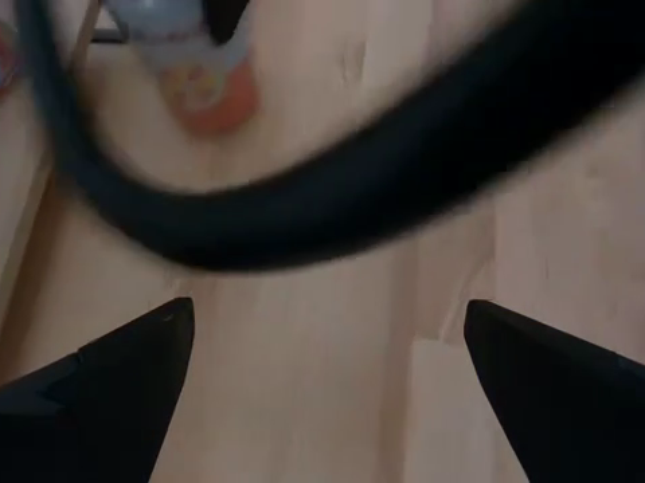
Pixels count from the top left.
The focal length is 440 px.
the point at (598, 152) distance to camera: 28.9 centimetres
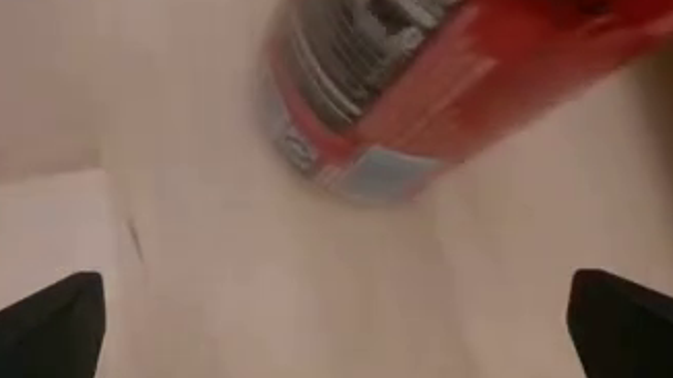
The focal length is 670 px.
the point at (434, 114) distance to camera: 12.7 centimetres
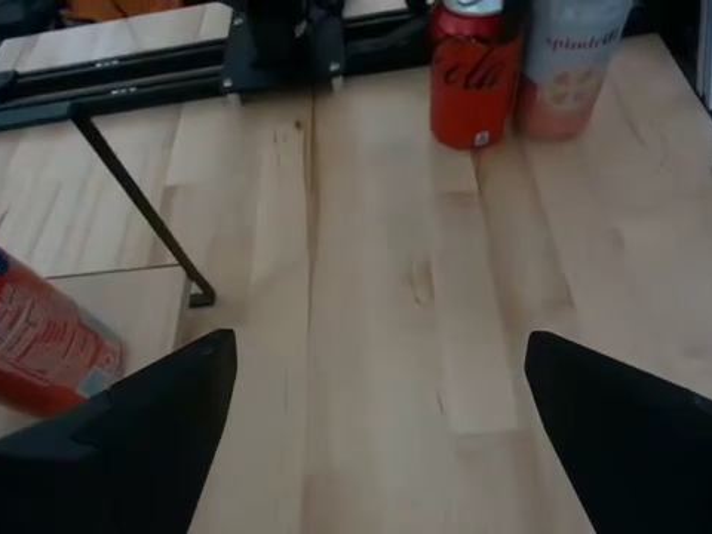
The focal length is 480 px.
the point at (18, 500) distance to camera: 4.3 centimetres
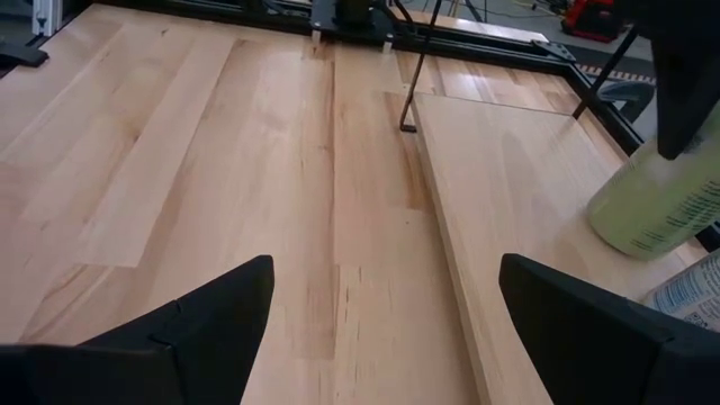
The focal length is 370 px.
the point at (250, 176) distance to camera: 33.1 centimetres
